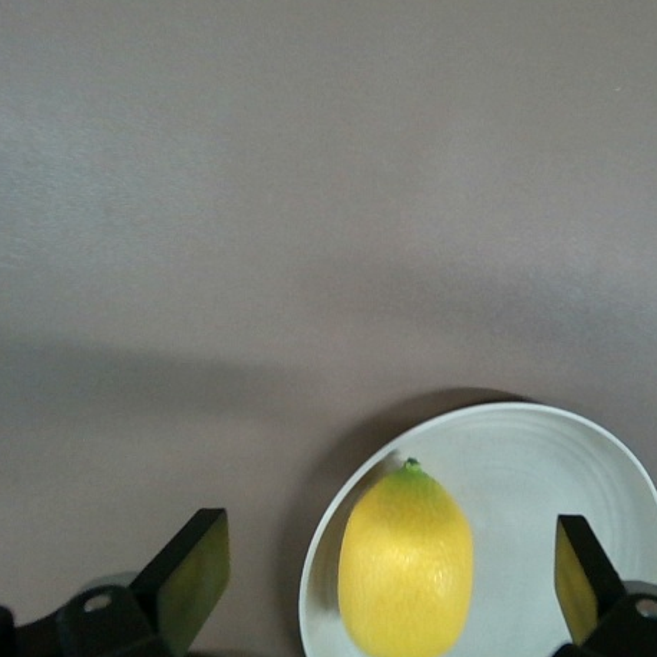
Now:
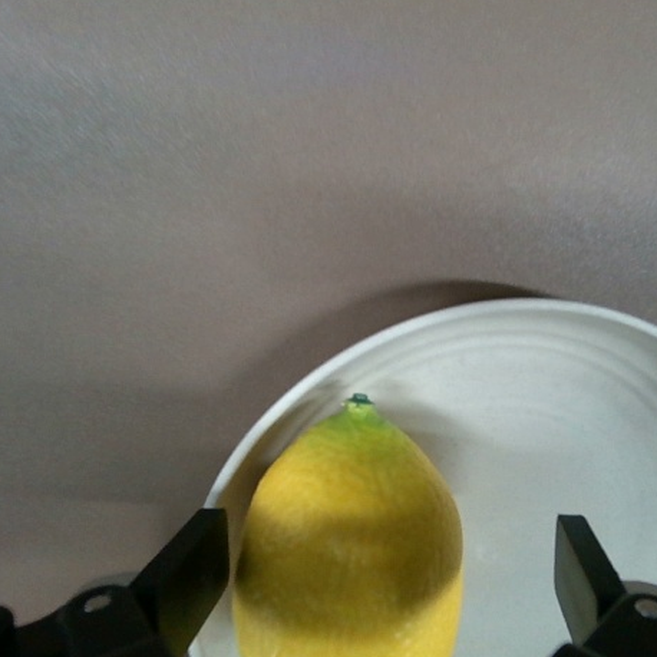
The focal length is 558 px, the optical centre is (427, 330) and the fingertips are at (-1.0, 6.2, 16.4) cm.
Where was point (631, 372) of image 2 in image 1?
[574, 444]
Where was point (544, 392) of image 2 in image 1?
[519, 456]
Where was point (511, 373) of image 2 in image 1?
[499, 444]
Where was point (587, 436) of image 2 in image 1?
[546, 485]
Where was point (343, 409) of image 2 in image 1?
[403, 467]
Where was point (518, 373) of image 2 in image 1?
[503, 444]
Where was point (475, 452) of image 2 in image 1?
[476, 499]
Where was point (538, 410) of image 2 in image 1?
[515, 468]
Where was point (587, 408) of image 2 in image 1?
[545, 466]
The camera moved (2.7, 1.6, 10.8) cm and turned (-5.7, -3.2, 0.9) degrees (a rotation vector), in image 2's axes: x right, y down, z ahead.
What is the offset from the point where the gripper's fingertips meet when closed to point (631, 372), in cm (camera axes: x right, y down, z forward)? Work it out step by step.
Match in image 1: (574, 444)
Lens distortion: small
Without the rotation = (574, 444) rotated by (5.7, 3.2, -0.9) degrees = (607, 386)
Shift in x = 607 - 631 = -24 px
Pixels from centre = 607 - 427 = 180 px
Depth = (focal length * move right - pixels from centre * move ahead) / shift = (558 * 2.7 - 180 * 10.8) / (-24) = (1506.6 - 1944) / (-24) = -437.4 / (-24) = 18.2 cm
Right of the camera = (x - centre x) * depth / focal length = (631 - 427) * 18.2 / 558 = 6.7 cm
Down from the camera = (y - centre y) * depth / focal length = (372 - 330) * 18.2 / 558 = 1.4 cm
From the fingertips = (right, down, depth) - fingertips = (6.7, 1.4, 18.2) - (-1.0, 6.2, 16.4) = (7.7, -4.8, 1.8) cm
Would closing now pinch that exact spot? no
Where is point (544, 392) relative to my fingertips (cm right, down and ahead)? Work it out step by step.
Match in image 1: (519, 456)
Lens distortion: small
Without the rotation = (519, 456) rotated by (5.7, 3.2, -0.9) degrees = (551, 398)
Shift in x = 551 - 544 = 7 px, too small to triangulate
Depth by eye ~ 18.4 cm
Right of the camera = (x - centre x) * depth / focal length = (544 - 427) * 18.4 / 558 = 3.9 cm
Down from the camera = (y - centre y) * depth / focal length = (392 - 330) * 18.4 / 558 = 2.0 cm
From the fingertips = (right, down, depth) - fingertips = (3.9, 2.0, 18.4) - (-1.0, 6.2, 16.4) = (4.9, -4.2, 2.0) cm
Would closing now pinch that exact spot? no
